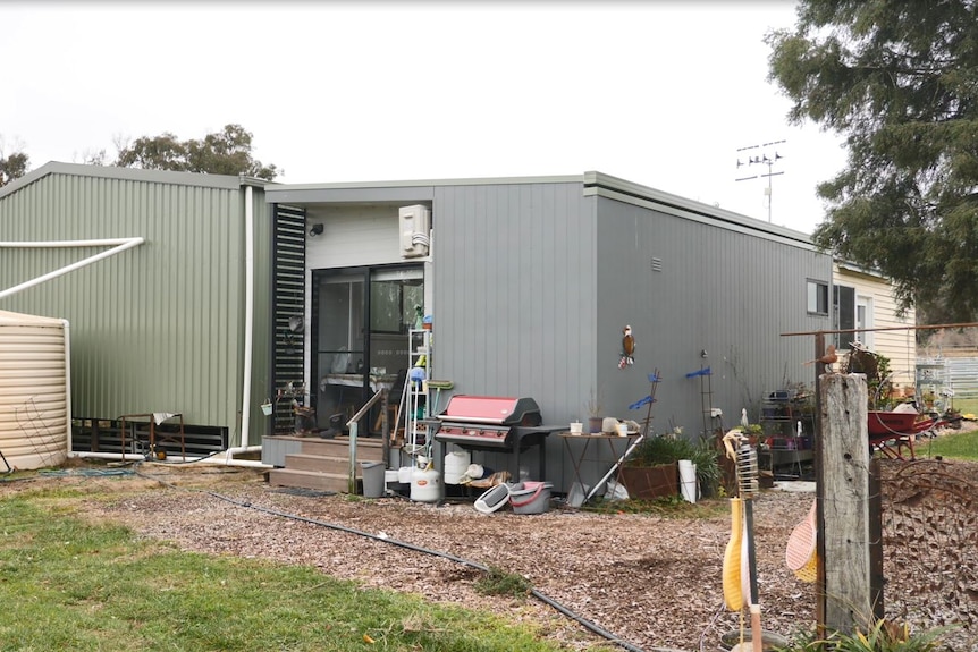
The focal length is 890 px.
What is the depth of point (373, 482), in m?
9.05
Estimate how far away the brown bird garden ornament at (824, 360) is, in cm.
413.3
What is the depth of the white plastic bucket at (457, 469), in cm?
878.9
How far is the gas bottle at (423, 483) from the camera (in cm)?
870.3
